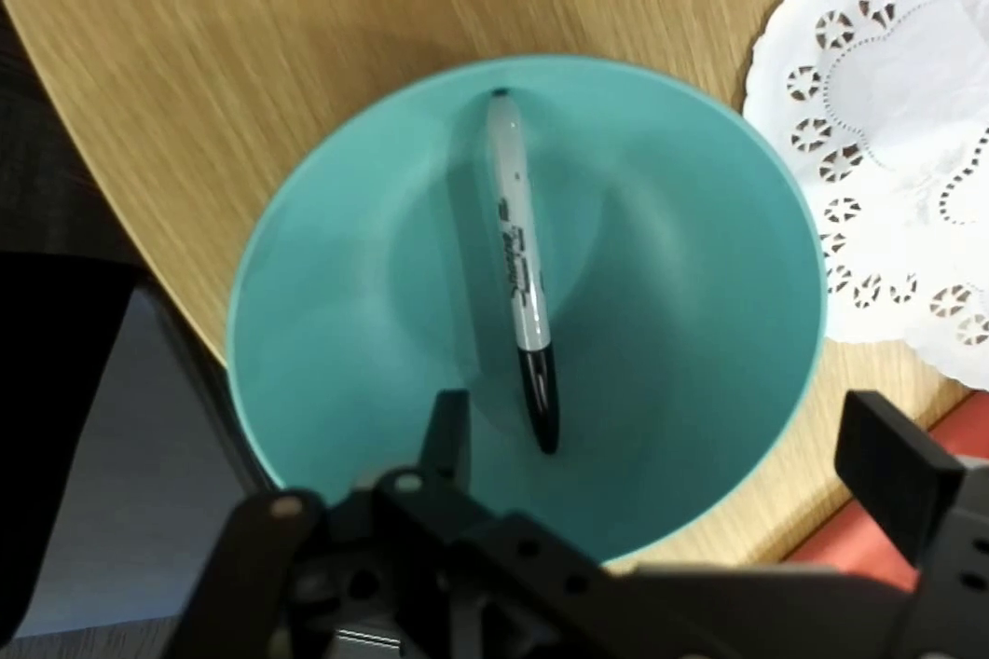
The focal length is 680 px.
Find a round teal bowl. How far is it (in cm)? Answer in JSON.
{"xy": [371, 324], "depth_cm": 23.8}
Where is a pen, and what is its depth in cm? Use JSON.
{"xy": [515, 215], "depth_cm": 21.0}
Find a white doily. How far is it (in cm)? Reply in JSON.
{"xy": [930, 103], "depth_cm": 22.9}
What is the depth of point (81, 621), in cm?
67.6
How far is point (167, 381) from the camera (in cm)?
54.8
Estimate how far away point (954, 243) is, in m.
0.259
